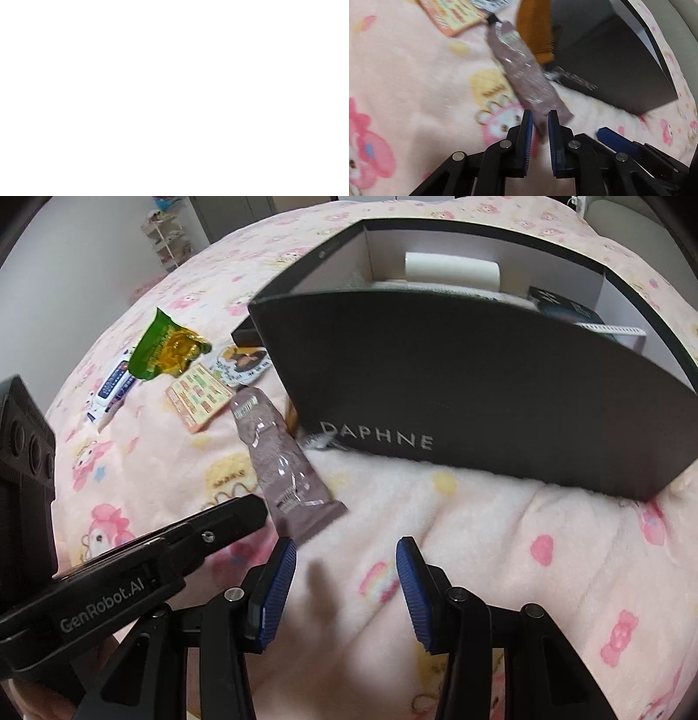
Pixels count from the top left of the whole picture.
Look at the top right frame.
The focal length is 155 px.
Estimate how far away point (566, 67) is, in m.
0.168
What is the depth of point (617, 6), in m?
0.322
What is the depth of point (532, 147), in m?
0.131
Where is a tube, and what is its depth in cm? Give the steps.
Pixel: (526, 77)
Edge pixels: (509, 83), (538, 63)
Apparent size = √((538 − 509)² + (83 − 63)²) = 35 px
True size ≈ 3.3 cm
Distance from the camera = focal length × true size ÷ apparent size = 155 × 3.3 ÷ 35 = 14.6 cm
